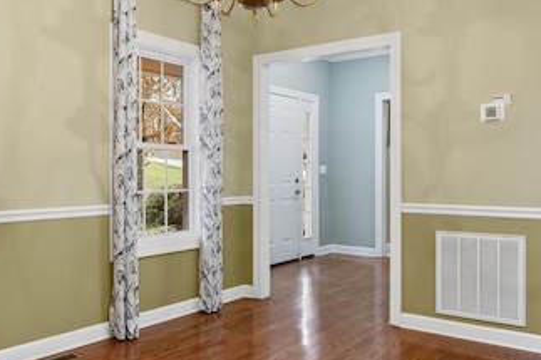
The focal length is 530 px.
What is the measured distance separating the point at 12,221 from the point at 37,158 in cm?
45

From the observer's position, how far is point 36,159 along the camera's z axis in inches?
140

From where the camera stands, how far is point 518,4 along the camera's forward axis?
3.72m

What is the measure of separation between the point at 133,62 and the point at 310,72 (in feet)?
12.2

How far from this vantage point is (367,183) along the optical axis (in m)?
7.46

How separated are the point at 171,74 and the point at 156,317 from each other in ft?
6.77

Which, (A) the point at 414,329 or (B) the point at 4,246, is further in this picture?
(A) the point at 414,329

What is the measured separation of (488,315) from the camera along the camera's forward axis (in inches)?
152

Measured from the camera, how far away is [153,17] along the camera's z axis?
431 cm

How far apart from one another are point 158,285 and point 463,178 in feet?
8.40

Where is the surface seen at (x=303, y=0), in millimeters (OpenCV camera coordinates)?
(307, -1640, 4816)

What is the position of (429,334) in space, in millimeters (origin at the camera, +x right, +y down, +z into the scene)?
(1217, 1175, 4088)

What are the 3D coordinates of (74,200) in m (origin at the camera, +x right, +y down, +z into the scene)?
(-1.39, 0.14, 3.79)

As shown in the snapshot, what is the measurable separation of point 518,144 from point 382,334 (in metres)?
1.71

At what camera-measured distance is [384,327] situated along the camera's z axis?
4.24 m

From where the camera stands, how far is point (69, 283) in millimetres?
3760

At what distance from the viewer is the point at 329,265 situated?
6.81 m

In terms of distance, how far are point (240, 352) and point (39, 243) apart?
5.06ft

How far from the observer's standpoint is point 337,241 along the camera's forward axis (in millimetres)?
7776

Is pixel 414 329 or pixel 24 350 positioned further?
pixel 414 329
